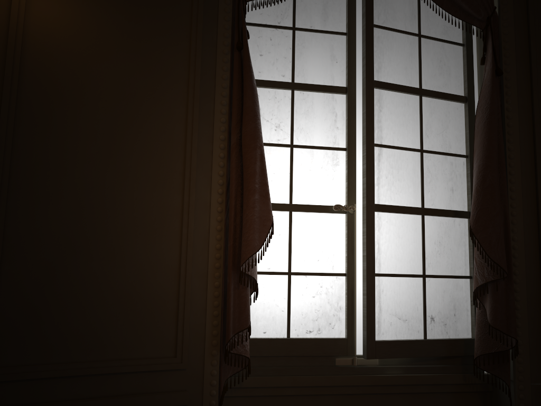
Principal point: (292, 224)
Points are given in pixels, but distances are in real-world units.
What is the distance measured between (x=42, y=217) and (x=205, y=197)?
0.60 meters

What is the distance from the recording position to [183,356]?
1.82m

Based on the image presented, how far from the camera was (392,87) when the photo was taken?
2350mm

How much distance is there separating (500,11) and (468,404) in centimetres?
194

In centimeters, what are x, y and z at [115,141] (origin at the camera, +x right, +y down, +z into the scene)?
(-69, -32, 182)

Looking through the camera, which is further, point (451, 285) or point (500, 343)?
point (451, 285)

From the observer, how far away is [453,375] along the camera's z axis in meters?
2.27

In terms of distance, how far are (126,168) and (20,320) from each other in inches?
25.9

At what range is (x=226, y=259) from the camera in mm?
1996

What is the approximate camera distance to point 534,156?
2.20 meters

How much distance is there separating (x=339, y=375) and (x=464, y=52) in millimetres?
1817

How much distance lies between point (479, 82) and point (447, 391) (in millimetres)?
1620

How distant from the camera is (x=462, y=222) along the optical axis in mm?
2407

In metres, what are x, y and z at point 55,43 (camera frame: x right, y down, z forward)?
(-0.88, -0.68, 1.75)

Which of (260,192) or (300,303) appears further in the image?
(300,303)

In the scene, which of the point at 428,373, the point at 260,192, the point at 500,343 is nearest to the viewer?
the point at 260,192

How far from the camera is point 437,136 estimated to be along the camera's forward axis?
95.1 inches

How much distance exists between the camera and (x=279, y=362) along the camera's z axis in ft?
7.15

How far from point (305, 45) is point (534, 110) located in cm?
116

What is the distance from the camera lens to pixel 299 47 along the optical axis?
2.40 metres

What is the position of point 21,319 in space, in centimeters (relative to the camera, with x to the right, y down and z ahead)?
(-93, 32, 160)

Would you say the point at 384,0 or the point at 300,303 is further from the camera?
the point at 384,0

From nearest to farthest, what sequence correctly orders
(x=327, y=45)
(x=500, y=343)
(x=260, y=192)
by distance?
(x=260, y=192) → (x=500, y=343) → (x=327, y=45)
